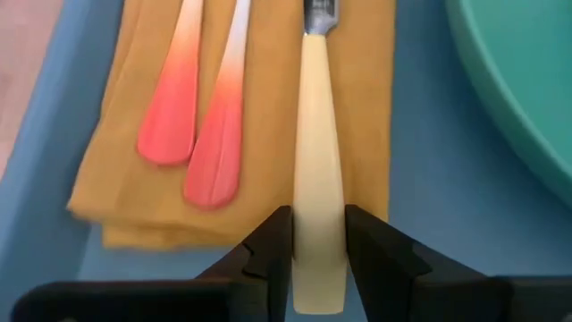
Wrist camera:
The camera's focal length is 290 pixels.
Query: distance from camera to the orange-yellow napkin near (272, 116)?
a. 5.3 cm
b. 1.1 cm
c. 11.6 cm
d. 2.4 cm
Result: c. 11.6 cm
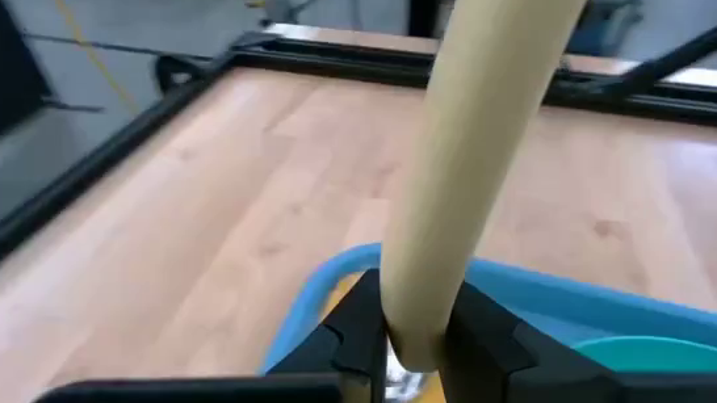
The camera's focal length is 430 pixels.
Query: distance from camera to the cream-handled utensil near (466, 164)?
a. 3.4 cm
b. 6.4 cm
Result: b. 6.4 cm
